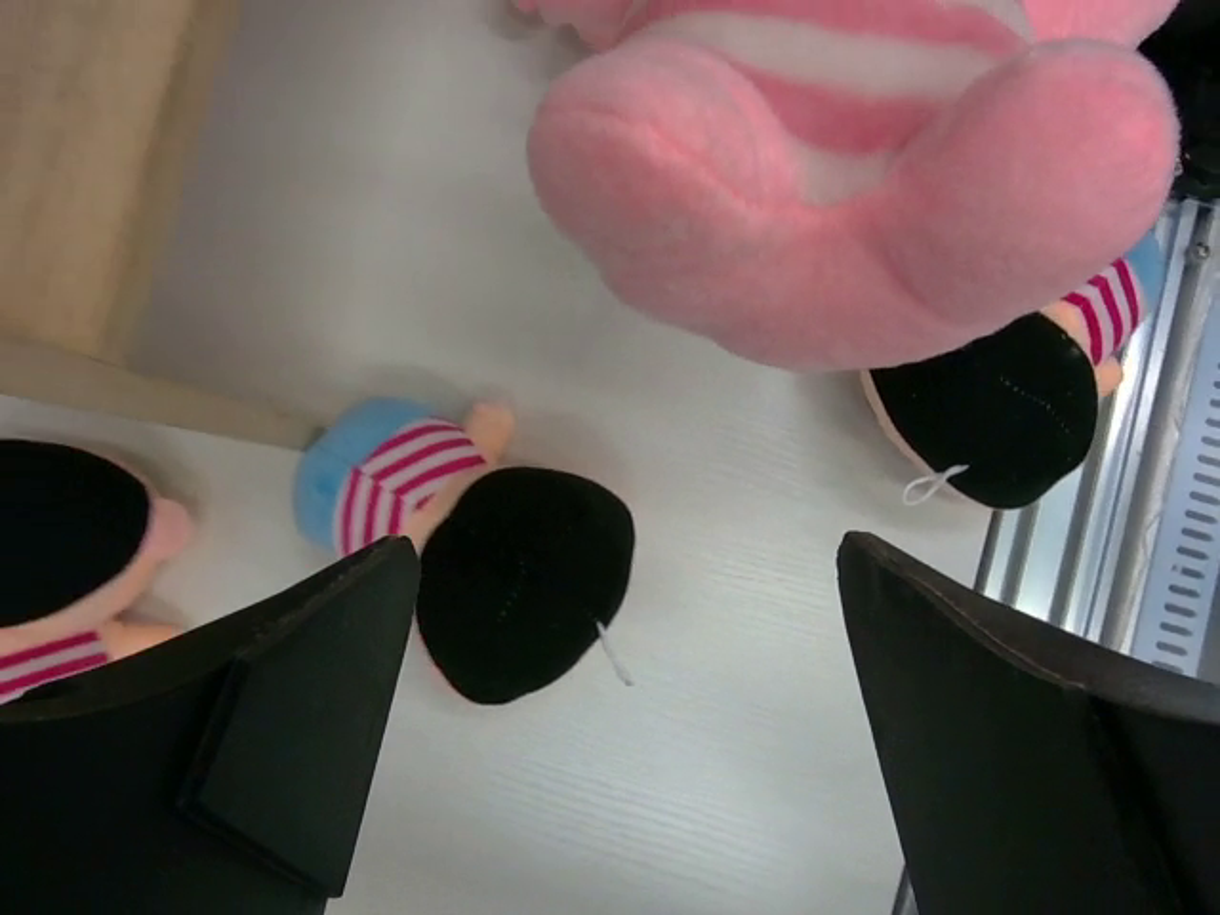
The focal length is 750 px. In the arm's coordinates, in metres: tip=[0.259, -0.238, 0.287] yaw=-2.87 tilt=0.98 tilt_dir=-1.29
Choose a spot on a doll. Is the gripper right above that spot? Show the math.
Doll: at (527, 548)
Going straight down, the gripper lands at: (632, 546)
Error right in the image ≈ -0.046 m
Error up in the image ≈ -0.001 m
Image right, in the arm's axes = (cos(yaw), sin(yaw)) = (cos(-2.87), sin(-2.87)) = (-0.963, -0.268)
Image up, in the arm's axes = (-sin(yaw), cos(yaw)) = (0.268, -0.963)
Move = error right · image right + error up · image up = -0.046 · (-0.963, -0.268) + (-0.001) · (0.268, -0.963) = (0.044, 0.013) m
Target = tip + move = (0.259, -0.238) + (0.044, 0.013) = (0.303, -0.225) m
Length of the move = √(0.044² + 0.013²) = 0.046 m
Lined up (within 0.02 m)? 0.046 ≥ 0.02, so no
